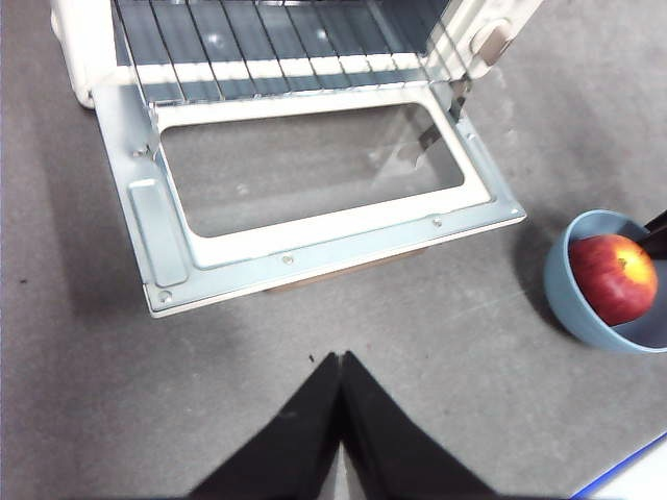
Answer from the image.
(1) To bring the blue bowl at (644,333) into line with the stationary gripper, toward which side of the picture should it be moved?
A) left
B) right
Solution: A
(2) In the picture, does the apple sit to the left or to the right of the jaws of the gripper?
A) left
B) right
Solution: B
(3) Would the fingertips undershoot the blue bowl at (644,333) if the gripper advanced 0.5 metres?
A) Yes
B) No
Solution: B
